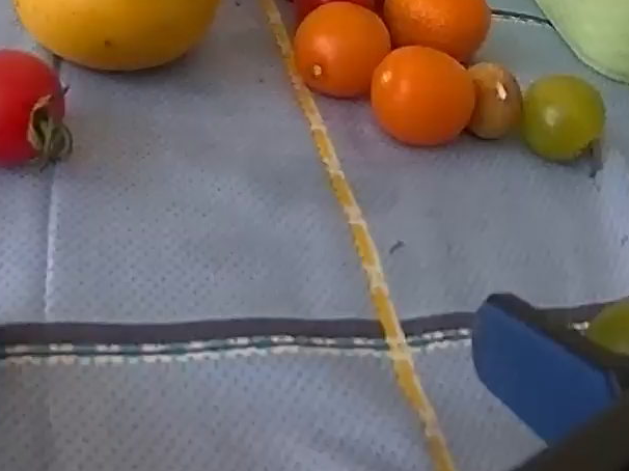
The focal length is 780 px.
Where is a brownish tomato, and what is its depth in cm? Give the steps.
Location: (495, 99)
Endpoints: (494, 63), (495, 139)
Apparent span = √((495 − 494)² + (139 − 63)²) = 76 px
True span ≈ 2.4 cm
Distance = focal length × true span / apparent span = 780 × 2.4 / 76 = 24.6 cm
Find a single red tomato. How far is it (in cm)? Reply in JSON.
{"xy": [5, 105], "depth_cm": 17.6}
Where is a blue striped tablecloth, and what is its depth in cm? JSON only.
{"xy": [200, 241], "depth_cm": 18.0}
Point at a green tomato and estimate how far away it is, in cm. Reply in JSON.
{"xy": [563, 116], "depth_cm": 22.6}
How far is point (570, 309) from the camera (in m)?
0.184
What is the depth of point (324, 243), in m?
0.188
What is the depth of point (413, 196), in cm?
20.9
